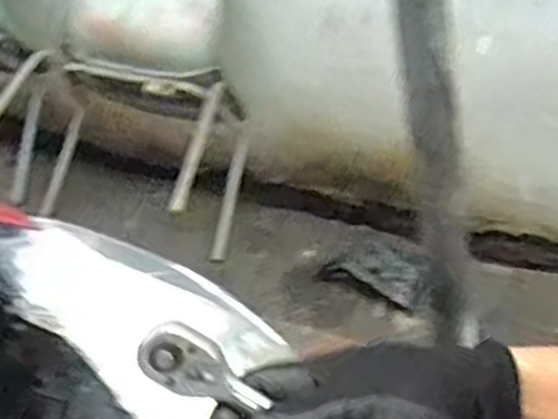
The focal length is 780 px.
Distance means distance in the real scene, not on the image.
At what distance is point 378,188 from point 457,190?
0.238 meters

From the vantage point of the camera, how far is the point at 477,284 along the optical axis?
2039 millimetres

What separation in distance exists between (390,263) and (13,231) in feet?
4.811

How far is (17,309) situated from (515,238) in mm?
1942

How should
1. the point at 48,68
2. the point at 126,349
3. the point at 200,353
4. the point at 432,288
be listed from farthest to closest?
the point at 48,68 > the point at 432,288 > the point at 126,349 > the point at 200,353

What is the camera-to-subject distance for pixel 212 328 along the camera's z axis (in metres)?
0.669

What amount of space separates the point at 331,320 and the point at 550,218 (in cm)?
75.2

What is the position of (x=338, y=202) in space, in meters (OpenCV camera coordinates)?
(0.187, -0.023, 2.437)

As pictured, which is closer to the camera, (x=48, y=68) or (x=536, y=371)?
(x=536, y=371)

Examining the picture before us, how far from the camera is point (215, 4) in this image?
6.712 feet

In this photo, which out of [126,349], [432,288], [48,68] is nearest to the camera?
[126,349]

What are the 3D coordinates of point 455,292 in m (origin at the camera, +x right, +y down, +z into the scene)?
(0.457, 0.215, 2.007)

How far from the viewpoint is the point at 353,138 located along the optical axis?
229.9cm

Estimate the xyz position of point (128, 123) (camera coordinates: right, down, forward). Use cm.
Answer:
(-45.7, -26.2, 239.7)

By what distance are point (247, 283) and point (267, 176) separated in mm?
485

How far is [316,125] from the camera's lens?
2.300 metres

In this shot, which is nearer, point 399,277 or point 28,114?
point 399,277

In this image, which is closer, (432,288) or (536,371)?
(536,371)

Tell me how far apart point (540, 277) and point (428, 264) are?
12.13 inches

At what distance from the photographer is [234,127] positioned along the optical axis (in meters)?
2.086

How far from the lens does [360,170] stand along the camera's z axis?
2360mm

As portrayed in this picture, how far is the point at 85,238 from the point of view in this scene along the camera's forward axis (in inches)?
26.83

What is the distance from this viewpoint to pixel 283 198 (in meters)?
2.452
